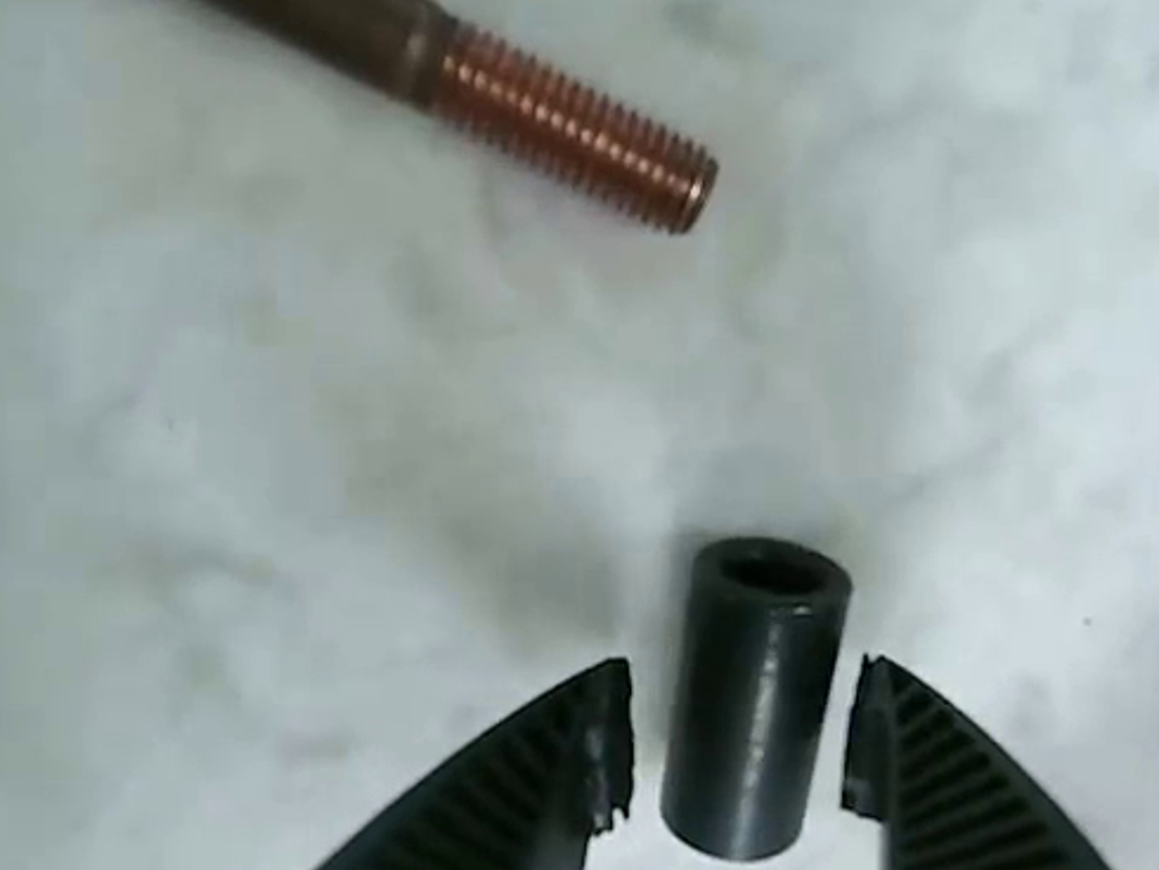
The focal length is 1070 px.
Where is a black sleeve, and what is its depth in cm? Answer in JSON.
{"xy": [753, 698], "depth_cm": 12.1}
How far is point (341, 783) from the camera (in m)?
0.142
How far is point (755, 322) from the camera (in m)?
0.117
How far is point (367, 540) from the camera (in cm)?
12.7
